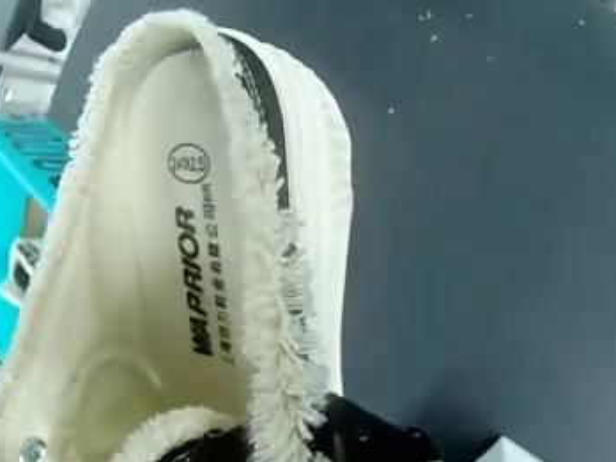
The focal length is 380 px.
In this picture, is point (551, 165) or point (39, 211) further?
point (39, 211)

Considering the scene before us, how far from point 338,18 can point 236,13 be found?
12.3cm

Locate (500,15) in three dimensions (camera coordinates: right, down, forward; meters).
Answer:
(0.162, -0.190, 0.252)

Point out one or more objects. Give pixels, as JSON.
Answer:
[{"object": "shoe", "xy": [177, 308]}]

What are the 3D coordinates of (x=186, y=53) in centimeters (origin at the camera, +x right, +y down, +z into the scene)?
(-3.5, -5.2, 9.7)

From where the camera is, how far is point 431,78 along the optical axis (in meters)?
0.282

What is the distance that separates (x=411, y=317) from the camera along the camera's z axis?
0.302 m

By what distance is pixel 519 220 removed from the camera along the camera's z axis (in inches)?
10.23

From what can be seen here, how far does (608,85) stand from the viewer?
21.8cm

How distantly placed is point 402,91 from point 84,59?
19.96 inches

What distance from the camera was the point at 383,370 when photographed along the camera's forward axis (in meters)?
0.313

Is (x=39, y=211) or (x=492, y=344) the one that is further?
(x=39, y=211)

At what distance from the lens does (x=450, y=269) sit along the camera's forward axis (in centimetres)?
28.6

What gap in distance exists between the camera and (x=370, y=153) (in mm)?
308

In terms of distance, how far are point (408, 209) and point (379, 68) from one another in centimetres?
12.6

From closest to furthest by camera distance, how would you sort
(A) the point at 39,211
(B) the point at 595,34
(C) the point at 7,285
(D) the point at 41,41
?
(B) the point at 595,34
(C) the point at 7,285
(A) the point at 39,211
(D) the point at 41,41

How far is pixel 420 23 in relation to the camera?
282 mm

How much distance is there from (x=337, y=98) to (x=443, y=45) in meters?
0.106
